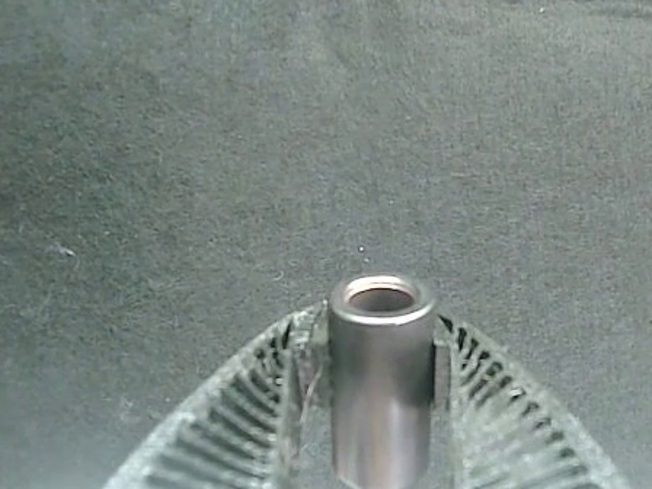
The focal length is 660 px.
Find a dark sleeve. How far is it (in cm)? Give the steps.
Position in the image: (382, 393)
Edges: (329, 384), (434, 385)
Size in the image = sqrt((434 - 329)**2 + (385 - 384)**2) = 105 px
Actual size ~ 2.0 cm
Depth = focal length * actual size / size in the image = 660 * 2.0 / 105 = 12.6 cm
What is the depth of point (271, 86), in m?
0.244
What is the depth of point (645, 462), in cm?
24.3
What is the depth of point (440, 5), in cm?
27.0
